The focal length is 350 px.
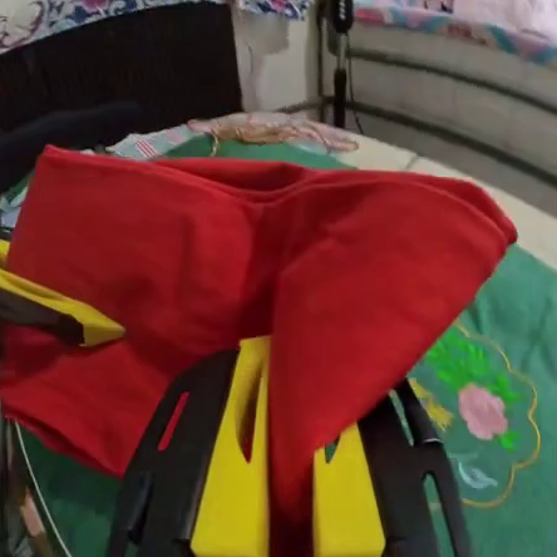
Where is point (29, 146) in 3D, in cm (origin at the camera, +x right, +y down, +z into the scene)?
(-47.6, -27.2, 57.0)

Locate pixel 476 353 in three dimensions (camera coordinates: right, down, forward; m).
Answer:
(0.264, 0.092, 0.415)

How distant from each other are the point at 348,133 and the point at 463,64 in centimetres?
59.4

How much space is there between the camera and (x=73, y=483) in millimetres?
316

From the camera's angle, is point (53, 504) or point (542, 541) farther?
point (53, 504)

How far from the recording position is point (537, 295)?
46.8cm

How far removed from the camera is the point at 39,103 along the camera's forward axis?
34.40 inches

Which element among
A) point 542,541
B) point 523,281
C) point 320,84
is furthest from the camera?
point 320,84

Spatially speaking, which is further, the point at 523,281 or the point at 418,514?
the point at 523,281

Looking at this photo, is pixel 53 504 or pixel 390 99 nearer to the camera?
pixel 53 504

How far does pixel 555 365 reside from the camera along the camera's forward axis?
38.3 cm

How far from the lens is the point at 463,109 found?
1.187 metres

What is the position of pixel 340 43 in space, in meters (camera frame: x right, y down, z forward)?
(0.217, -0.902, 1.187)

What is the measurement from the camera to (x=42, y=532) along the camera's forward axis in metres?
0.285

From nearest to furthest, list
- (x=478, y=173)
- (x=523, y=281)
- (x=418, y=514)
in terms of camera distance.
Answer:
1. (x=418, y=514)
2. (x=523, y=281)
3. (x=478, y=173)

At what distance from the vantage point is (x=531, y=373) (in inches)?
14.99

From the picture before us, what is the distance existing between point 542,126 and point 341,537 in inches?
56.07

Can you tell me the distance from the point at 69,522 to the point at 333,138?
103.6cm

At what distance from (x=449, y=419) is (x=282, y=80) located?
1628 millimetres

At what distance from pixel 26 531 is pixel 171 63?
130.4 centimetres

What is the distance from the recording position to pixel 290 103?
162.8 cm

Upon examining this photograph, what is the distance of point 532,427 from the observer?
0.324 metres

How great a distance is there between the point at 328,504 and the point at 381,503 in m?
0.011
